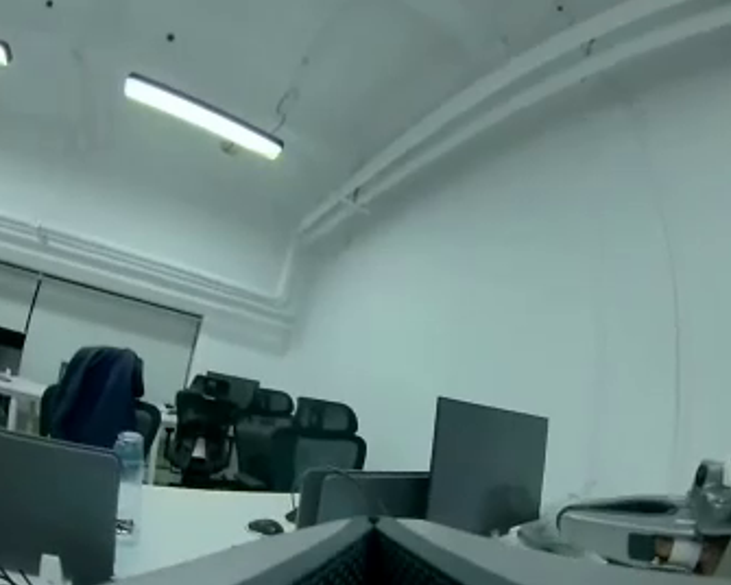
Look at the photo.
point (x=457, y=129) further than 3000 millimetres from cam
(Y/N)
N.

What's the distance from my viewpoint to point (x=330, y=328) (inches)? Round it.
Close to 117 inches.

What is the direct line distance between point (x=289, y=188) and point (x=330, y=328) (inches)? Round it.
roughly 61 inches

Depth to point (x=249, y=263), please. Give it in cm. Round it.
328 centimetres.

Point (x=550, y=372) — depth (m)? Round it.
It's roughly 1.27 metres from the lens.

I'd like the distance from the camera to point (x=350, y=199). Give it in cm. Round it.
Depth: 282 centimetres.

